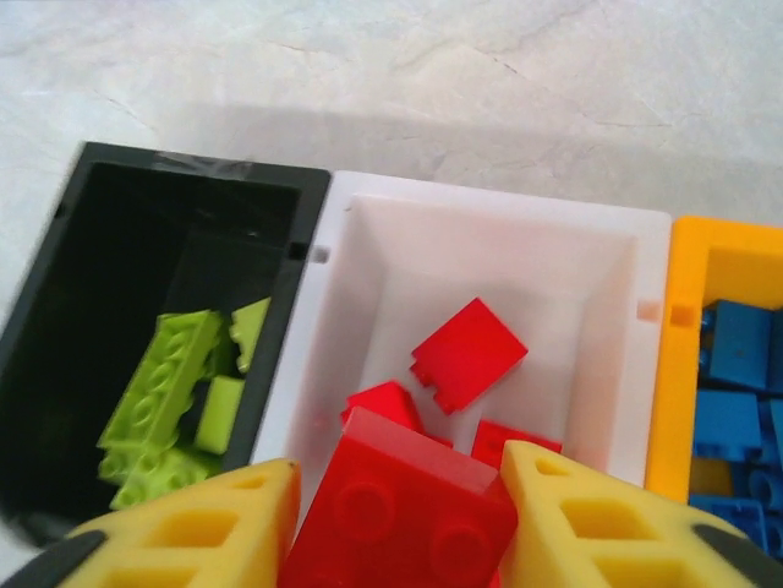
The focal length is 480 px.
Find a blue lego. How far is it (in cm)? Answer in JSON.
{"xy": [735, 330], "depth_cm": 18.5}
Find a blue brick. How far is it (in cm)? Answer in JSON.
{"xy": [743, 513], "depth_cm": 17.6}
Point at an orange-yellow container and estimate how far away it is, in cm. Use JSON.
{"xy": [727, 260], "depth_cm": 16.1}
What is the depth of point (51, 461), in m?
0.222
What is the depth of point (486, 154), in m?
0.268
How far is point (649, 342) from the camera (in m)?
0.152
